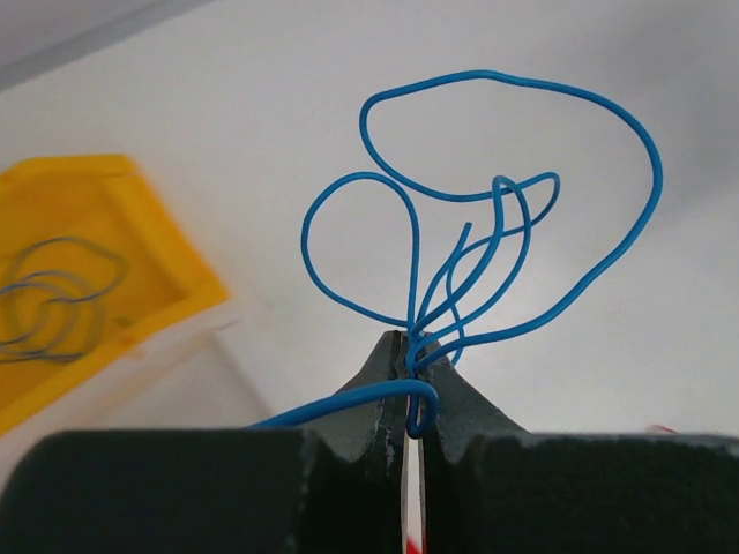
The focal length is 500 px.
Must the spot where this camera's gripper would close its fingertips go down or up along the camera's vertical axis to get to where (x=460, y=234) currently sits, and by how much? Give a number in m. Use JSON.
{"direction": "up", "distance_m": 0.053}

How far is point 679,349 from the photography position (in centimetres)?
40.3

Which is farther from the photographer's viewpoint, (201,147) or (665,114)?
(665,114)

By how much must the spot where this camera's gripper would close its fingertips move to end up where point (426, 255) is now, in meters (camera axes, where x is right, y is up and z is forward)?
(0.032, 0.036, 0.247)

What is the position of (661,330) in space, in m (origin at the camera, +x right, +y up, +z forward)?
(0.249, -0.046, 0.404)

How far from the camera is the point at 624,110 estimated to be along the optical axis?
1.392 feet

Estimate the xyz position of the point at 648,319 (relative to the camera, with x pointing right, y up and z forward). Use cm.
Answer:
(23.8, -3.6, 40.4)

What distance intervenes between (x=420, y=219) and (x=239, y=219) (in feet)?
0.453

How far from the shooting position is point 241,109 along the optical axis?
1.306 feet

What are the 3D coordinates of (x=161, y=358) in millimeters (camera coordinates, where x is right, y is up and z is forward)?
(-123, -49, 312)

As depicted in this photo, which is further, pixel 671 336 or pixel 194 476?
pixel 671 336

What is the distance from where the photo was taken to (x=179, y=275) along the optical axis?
0.332m

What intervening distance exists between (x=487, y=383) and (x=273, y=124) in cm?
26.3

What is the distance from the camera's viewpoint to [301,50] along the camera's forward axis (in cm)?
40.8

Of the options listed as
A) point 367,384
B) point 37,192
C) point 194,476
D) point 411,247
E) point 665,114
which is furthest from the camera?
point 665,114

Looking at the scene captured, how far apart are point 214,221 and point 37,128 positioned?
0.140m

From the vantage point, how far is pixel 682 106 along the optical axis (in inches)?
17.03

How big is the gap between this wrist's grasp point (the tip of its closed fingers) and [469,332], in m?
0.252

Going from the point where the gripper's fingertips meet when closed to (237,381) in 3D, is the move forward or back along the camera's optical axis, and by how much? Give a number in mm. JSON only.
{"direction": "forward", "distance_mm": 218}

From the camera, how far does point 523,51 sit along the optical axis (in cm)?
42.5

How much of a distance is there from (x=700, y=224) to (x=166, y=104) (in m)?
0.456

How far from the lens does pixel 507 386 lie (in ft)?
1.273

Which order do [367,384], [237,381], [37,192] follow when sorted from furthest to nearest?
[237,381] > [37,192] > [367,384]

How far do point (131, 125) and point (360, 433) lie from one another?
384mm

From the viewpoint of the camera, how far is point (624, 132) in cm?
42.4

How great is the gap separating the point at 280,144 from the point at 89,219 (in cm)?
14.4

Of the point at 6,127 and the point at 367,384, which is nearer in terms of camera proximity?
the point at 367,384
